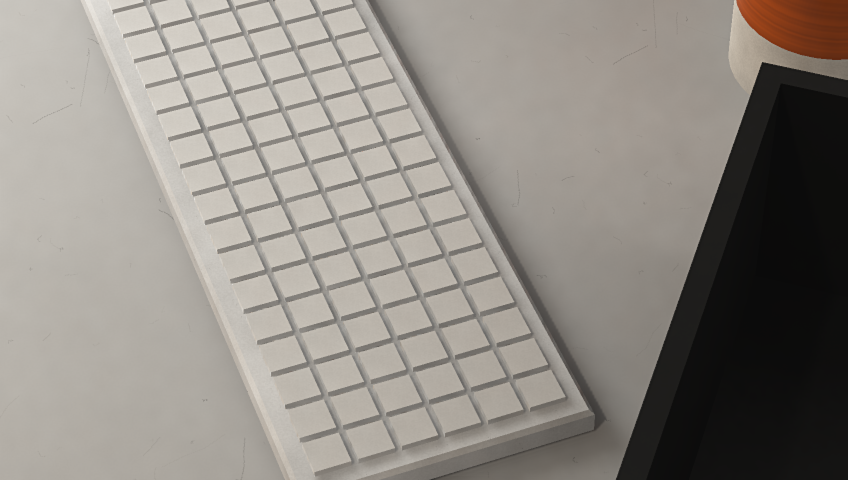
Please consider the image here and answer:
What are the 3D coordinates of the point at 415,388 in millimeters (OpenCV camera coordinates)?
(-4, 62, 1037)

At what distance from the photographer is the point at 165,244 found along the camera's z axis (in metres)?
1.12

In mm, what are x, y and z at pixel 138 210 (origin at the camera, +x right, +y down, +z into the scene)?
(-131, -14, 1133)

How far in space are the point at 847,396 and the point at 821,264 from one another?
63 mm

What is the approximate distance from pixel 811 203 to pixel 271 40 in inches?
11.17

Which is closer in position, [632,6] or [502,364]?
[502,364]

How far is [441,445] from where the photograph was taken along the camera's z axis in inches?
40.17

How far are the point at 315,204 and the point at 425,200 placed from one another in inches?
1.95

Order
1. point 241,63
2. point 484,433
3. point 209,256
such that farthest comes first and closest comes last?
point 241,63 > point 209,256 > point 484,433

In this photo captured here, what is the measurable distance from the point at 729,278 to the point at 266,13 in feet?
1.03

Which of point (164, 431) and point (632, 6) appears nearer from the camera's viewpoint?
point (164, 431)

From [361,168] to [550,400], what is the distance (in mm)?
160

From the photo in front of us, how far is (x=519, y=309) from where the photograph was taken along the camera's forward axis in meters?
1.07

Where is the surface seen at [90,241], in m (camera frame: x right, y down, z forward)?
(-0.151, 0.001, 1.120)

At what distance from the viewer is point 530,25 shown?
121.8 centimetres

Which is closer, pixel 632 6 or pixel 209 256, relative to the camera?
pixel 209 256

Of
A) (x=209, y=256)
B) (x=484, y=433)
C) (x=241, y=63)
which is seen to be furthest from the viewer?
(x=241, y=63)

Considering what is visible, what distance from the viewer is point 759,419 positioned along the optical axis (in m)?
1.04

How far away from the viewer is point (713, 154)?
1156mm

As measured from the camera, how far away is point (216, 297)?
107.8cm

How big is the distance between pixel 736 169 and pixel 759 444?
127 millimetres

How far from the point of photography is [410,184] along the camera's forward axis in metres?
1.12

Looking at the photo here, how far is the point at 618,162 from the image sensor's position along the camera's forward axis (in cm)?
115.3
